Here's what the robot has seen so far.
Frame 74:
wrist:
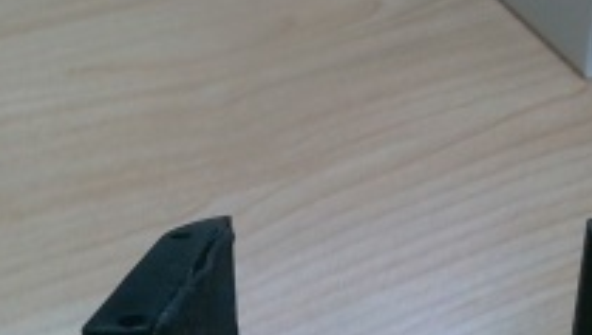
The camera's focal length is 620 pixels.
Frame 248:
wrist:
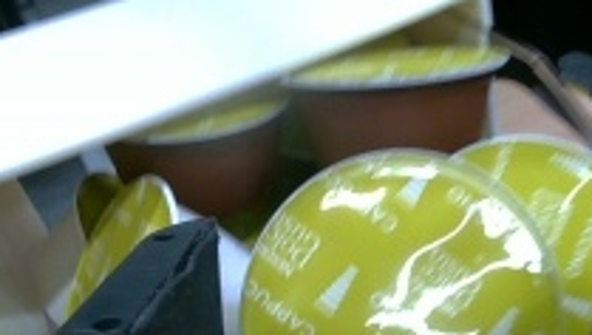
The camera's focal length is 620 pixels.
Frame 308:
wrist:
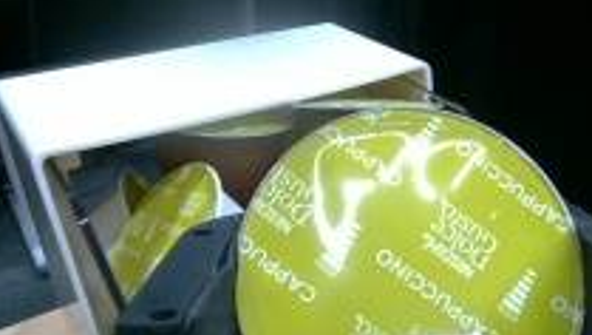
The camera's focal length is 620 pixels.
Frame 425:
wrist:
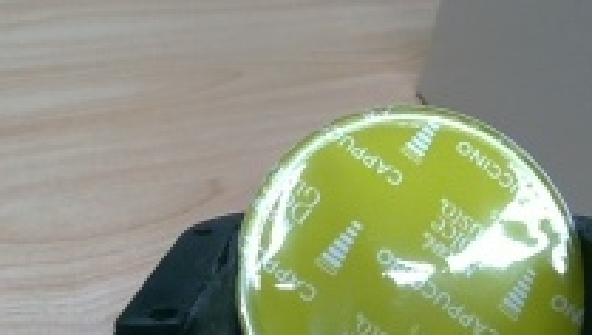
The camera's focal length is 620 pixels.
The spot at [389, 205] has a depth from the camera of 3 inches.
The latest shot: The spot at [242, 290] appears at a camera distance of 3 inches.
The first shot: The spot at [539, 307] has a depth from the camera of 7 inches.
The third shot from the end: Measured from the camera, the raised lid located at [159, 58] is 6 inches away.
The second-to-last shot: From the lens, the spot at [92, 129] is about 7 inches away.
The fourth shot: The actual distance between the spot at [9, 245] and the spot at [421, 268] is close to 6 inches.
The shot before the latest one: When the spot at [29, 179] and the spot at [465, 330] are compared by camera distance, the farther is the spot at [29, 179].
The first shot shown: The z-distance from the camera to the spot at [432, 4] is 12 inches.
